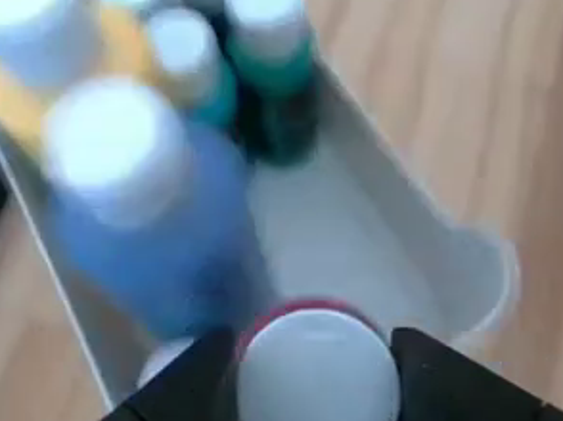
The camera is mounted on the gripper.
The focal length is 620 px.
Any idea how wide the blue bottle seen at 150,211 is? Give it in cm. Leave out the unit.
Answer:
4.7
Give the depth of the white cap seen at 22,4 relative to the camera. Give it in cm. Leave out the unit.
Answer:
14.2
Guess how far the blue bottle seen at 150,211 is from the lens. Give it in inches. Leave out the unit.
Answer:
5.3
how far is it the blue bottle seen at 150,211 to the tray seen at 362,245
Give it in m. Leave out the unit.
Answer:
0.168
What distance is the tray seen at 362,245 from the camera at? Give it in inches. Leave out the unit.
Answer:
11.3
